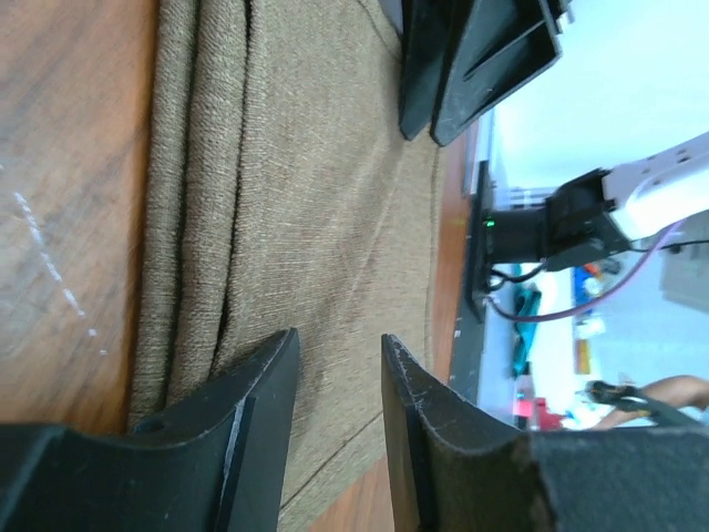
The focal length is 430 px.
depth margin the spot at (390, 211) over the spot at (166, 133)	5.3 inches
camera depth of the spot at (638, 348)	86.8 inches
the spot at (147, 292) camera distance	4.1 inches
